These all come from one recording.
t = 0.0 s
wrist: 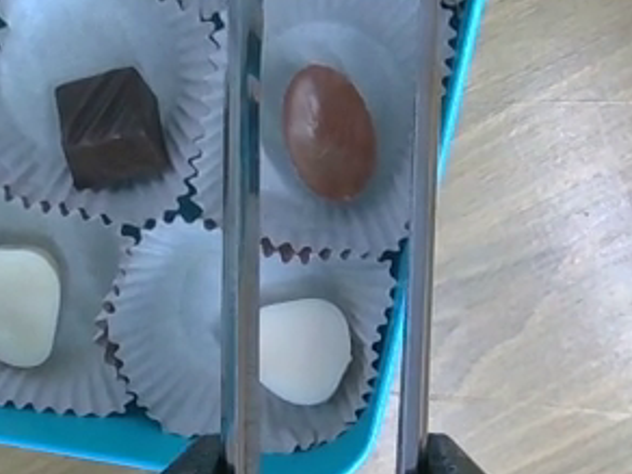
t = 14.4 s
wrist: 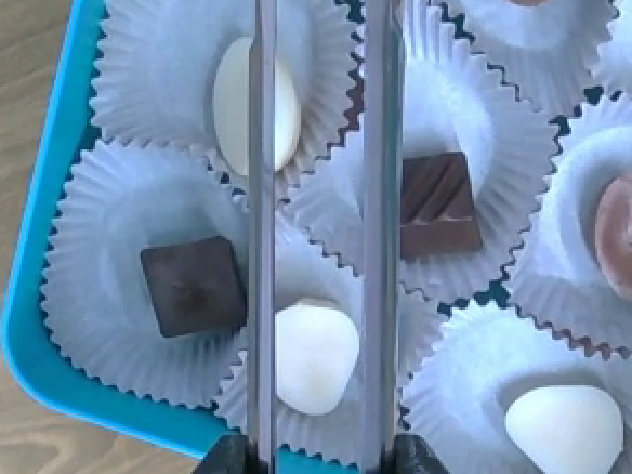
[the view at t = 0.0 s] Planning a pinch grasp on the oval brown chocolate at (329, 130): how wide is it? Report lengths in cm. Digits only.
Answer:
2.5
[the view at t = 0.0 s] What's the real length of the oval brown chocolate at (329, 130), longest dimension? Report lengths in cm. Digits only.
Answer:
3.7
